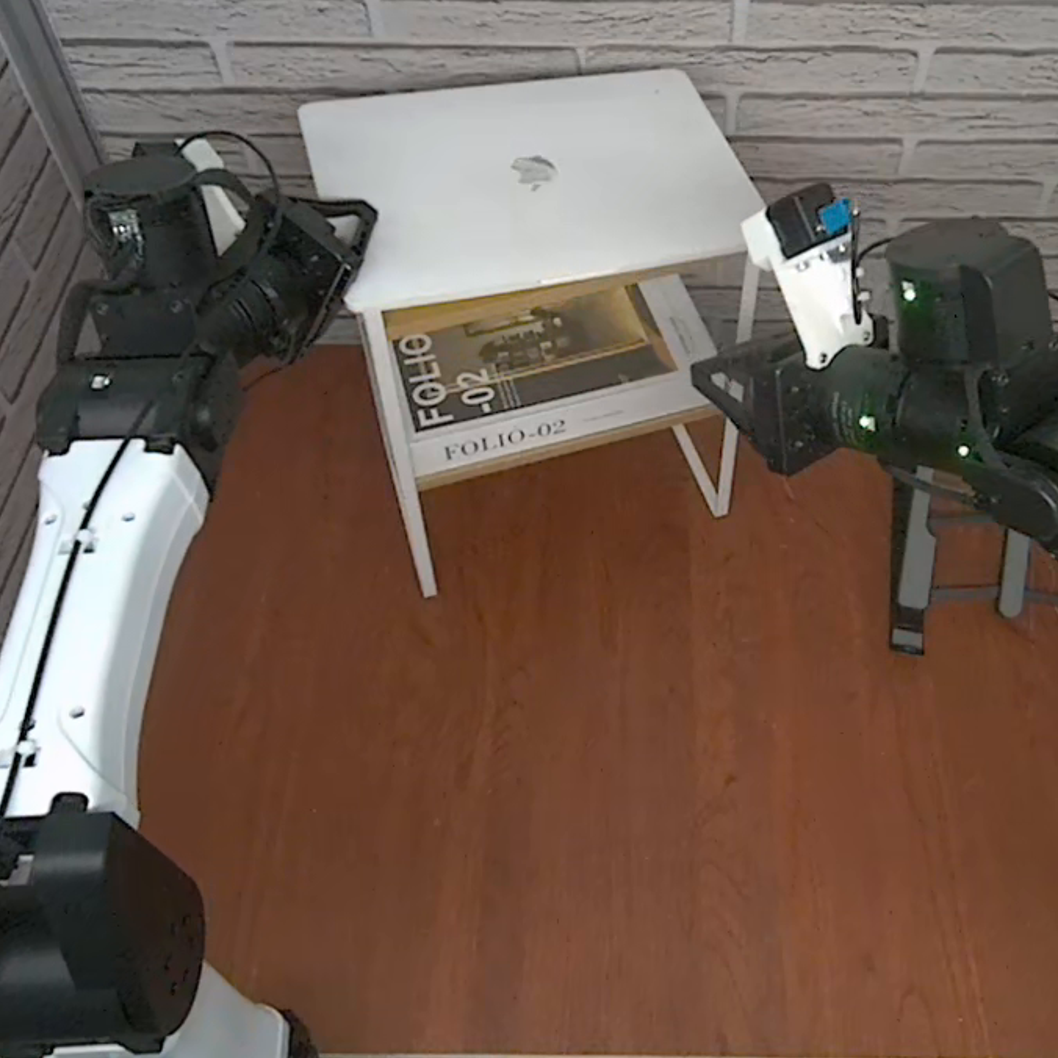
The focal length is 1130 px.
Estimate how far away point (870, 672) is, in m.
0.99
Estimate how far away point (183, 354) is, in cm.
58.7
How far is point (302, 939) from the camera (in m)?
0.84
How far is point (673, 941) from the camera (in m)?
0.84
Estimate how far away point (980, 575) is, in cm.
103.4
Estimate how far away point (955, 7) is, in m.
0.97
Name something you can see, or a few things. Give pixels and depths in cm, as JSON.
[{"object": "black laptop stand", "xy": [919, 511], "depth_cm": 102.1}, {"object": "Folio magazine book", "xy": [561, 373], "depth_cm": 93.9}]
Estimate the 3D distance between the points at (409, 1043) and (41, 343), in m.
0.68
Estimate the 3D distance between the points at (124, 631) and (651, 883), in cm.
51.8
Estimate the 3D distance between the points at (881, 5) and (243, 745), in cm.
82.4
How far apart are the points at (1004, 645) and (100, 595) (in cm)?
76.3
